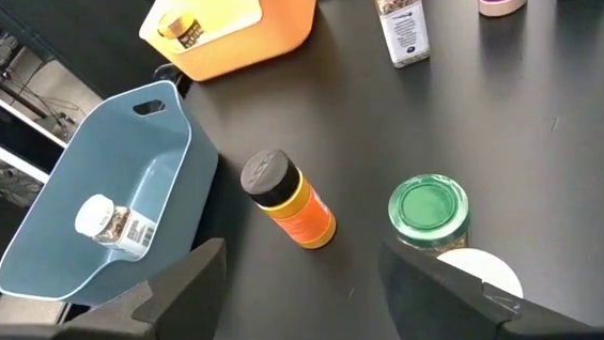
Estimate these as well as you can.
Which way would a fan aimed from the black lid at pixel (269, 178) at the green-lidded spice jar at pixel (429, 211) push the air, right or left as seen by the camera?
right

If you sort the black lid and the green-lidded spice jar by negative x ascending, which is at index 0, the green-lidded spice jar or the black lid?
the green-lidded spice jar

